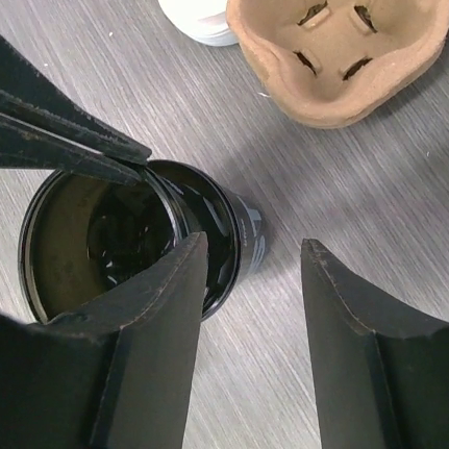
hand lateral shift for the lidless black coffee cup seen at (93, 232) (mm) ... left 81
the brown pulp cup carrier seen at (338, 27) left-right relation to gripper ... right
